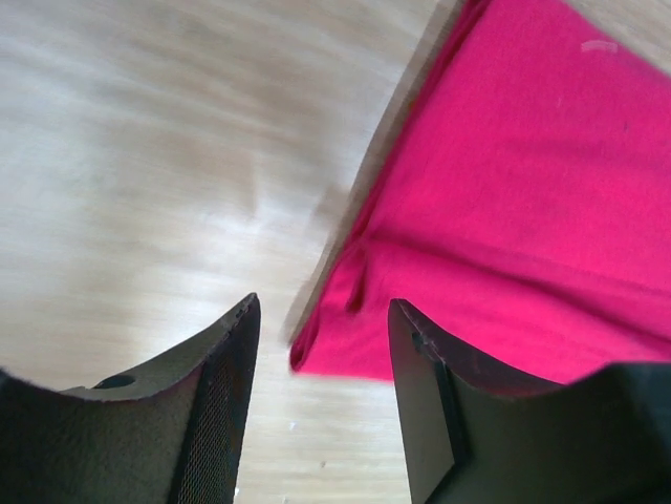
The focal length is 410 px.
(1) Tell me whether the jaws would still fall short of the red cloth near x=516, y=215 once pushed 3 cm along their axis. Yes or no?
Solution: yes
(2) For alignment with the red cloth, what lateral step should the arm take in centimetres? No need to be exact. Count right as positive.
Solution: +9
